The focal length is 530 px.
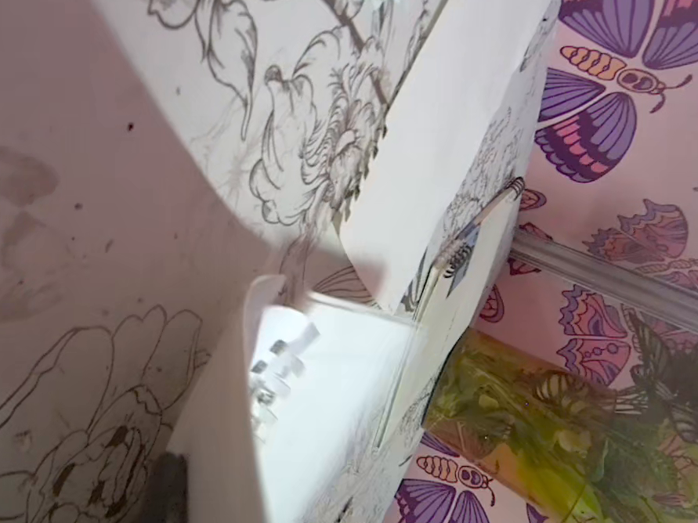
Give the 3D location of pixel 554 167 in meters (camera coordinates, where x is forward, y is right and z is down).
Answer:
(0.764, 0.246, -0.116)

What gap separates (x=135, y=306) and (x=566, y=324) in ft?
2.869

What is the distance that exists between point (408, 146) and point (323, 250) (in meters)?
0.077

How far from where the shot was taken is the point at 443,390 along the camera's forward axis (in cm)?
74.4

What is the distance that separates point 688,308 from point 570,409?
0.911 ft

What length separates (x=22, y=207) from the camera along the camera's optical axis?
8.4 cm

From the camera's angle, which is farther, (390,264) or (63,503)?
(390,264)

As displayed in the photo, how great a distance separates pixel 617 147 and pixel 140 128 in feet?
2.227

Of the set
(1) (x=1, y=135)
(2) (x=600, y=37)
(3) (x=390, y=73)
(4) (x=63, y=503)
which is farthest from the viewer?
(2) (x=600, y=37)

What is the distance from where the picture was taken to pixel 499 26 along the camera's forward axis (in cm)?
33.6

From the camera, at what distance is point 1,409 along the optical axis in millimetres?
99

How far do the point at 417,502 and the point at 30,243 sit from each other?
2.766ft

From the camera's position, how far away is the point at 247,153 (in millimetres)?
146

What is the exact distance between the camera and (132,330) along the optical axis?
0.424 feet

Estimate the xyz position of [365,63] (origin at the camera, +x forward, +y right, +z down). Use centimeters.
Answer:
(19.5, 0.5, -6.8)

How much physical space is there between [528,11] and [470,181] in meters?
0.118

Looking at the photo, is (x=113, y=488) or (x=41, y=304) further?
(x=113, y=488)

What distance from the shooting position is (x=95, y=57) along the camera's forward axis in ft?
0.284

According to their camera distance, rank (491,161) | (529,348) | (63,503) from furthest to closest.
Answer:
(529,348) → (491,161) → (63,503)

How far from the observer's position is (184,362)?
0.160 m

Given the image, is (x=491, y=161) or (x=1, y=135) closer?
(x=1, y=135)

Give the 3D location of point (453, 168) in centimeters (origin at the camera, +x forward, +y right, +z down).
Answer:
(37.8, 6.5, -5.9)

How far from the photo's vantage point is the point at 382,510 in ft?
2.481
